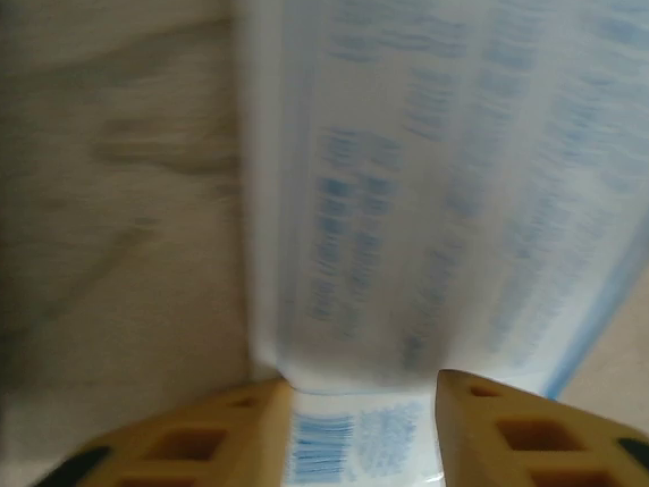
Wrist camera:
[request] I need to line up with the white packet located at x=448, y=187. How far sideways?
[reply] Right: 0.016 meters
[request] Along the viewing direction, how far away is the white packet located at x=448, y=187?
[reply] 0.076 meters
